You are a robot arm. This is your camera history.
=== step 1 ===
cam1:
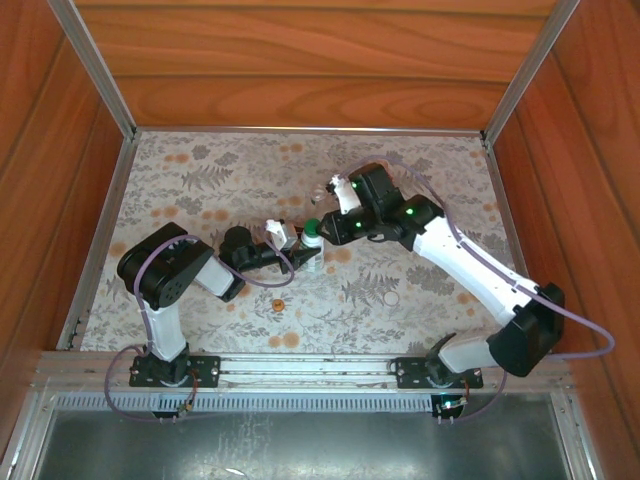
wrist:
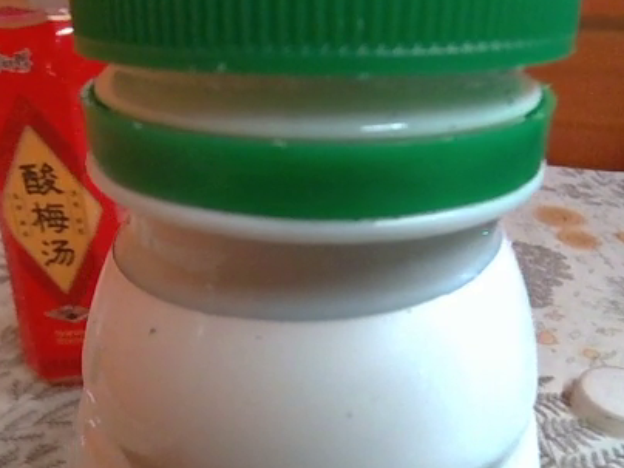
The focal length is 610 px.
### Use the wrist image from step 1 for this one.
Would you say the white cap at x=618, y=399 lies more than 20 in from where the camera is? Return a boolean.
false

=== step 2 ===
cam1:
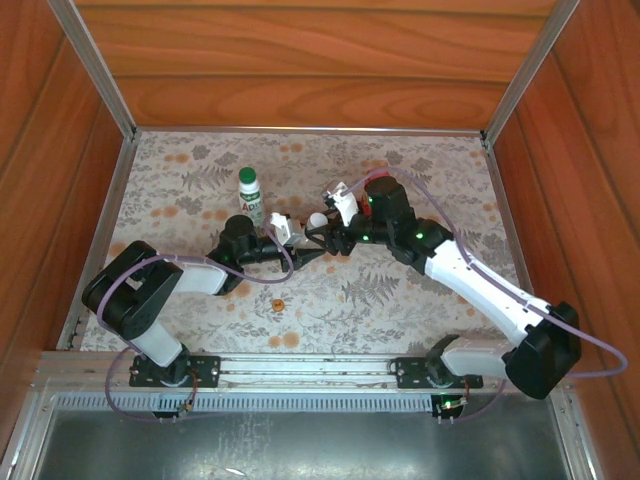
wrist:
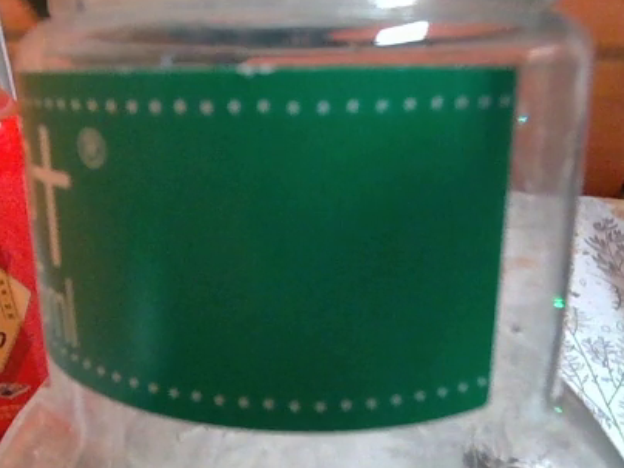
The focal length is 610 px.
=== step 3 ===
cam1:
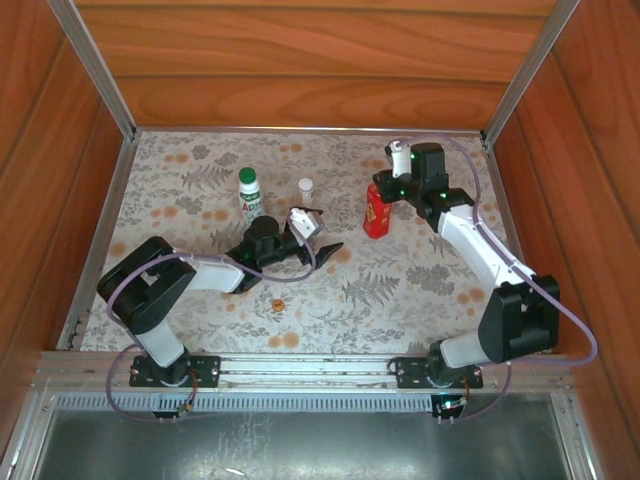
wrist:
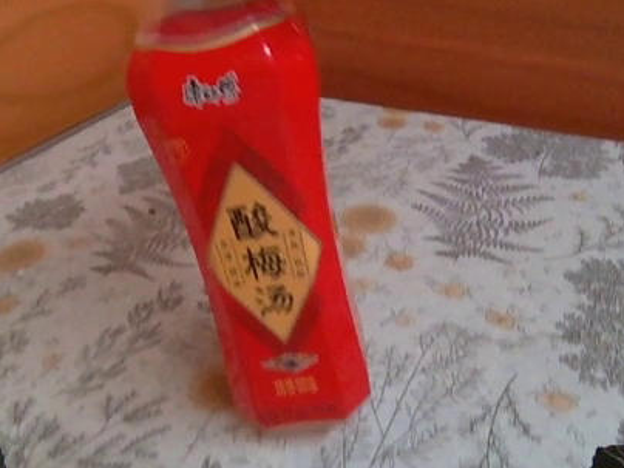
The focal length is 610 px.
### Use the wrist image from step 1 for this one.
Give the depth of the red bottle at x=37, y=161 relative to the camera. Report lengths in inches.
Around 10 in.

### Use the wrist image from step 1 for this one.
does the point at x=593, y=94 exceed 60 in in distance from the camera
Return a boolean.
false

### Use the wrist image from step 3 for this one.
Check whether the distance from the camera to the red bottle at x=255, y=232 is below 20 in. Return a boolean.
true

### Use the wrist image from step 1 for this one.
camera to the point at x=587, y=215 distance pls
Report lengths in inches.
It's roughly 19 in from the lens.

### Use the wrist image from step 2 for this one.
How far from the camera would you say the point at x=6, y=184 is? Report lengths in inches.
About 10 in from the camera.

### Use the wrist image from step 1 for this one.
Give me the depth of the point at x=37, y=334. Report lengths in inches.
Close to 11 in.

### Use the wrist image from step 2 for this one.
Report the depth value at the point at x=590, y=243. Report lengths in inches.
The point at x=590, y=243 sits about 20 in away.

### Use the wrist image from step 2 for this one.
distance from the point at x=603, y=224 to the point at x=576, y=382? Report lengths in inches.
Roughly 9 in.

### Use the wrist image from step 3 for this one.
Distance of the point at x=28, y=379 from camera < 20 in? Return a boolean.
true

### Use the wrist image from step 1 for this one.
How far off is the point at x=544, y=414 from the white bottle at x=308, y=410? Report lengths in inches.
About 11 in apart.

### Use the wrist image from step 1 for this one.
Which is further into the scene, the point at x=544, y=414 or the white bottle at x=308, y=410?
It's the point at x=544, y=414.

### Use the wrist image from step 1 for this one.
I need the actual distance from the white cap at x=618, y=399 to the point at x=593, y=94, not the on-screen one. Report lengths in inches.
About 16 in apart.

